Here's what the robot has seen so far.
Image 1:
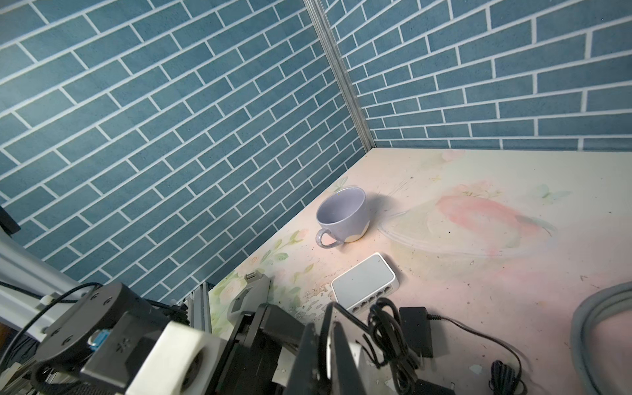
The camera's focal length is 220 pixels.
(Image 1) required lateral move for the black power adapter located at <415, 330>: right
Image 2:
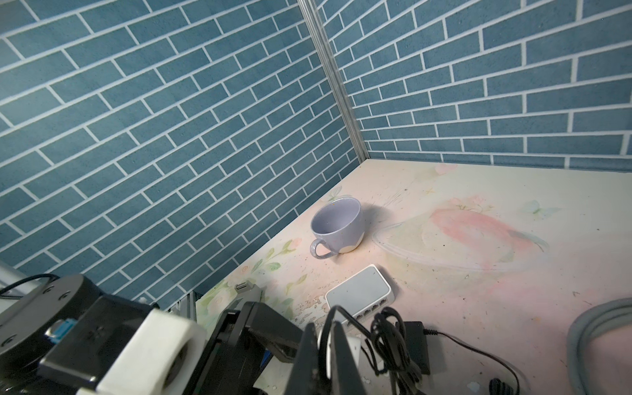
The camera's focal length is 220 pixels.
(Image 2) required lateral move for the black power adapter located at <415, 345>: right
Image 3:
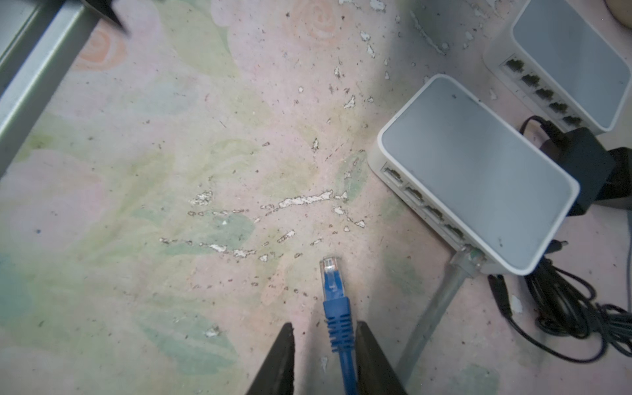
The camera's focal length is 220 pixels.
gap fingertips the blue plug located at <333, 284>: 1.1 in
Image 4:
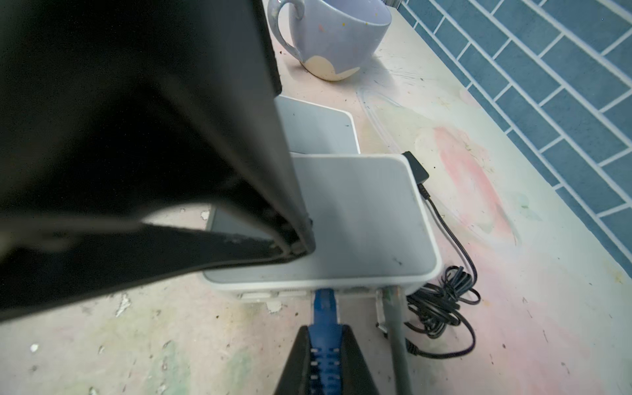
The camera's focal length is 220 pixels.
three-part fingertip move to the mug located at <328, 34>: right: 0.4 in / up: 5.3 in / forward: 8.8 in
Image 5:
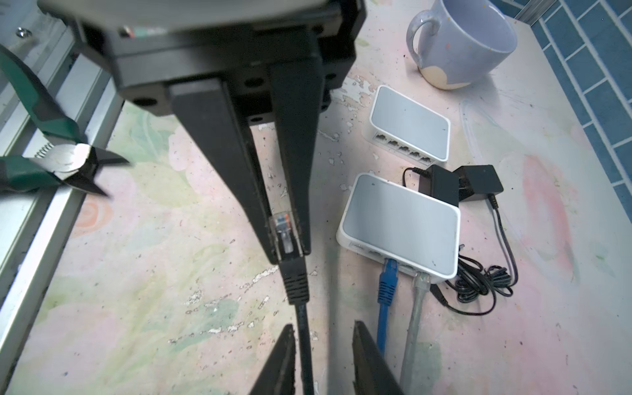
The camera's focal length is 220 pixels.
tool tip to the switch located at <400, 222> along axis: 4.4 in
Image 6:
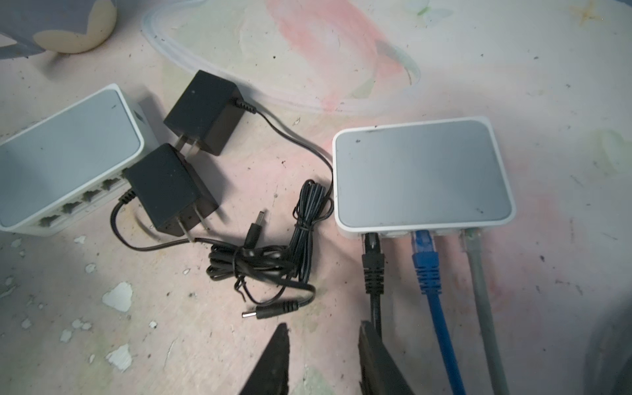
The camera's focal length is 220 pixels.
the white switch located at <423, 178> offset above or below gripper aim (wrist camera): up: 1.5 in
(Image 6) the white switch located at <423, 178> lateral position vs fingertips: right: 2.7 in
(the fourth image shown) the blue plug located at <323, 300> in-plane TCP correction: right: 0.1 in / up: 0.6 in
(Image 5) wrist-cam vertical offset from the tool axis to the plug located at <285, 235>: up: 1.1 in
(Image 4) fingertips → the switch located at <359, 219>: 2.0 in
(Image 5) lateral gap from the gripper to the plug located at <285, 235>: left: 0.6 in
